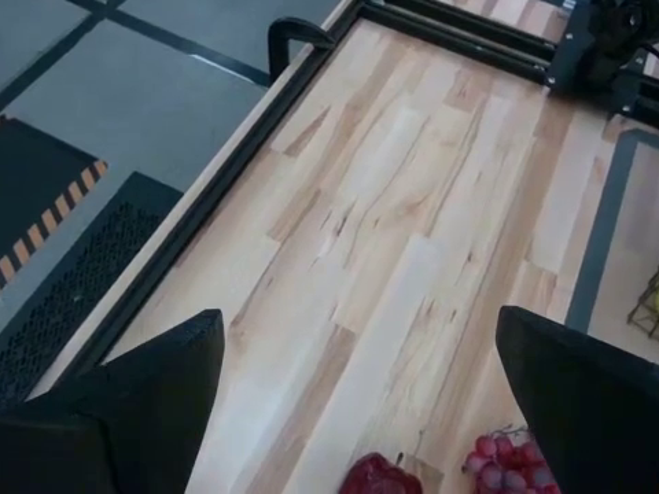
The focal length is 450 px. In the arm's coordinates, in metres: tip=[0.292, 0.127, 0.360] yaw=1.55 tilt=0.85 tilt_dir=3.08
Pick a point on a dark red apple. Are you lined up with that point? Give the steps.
Dark red apple: at (368, 474)
Spot straight below the gripper: (316, 453)
Gap right in the picture: about 0.043 m
Gap up in the picture: about -0.020 m
Picture right, in the arm's axes = (cos(yaw), sin(yaw)) = (cos(1.55), sin(1.55)) = (0.021, 1.000)
Picture up, in the arm's axes = (-sin(yaw), cos(yaw)) = (-1.000, 0.021)
Move = gap right * picture right + gap up * picture up = 0.043 * (0.021, 1.000) + (-0.020) * (-1.000, 0.021) = (0.021, 0.043) m
Goal = tip + move = (0.292, 0.127) + (0.021, 0.043) = (0.313, 0.170) m
Distance to move = sqrt(0.021^2 + 0.043^2) = 0.048 m
Lined up (within 0.02 m)? 0.048 >= 0.02, so no
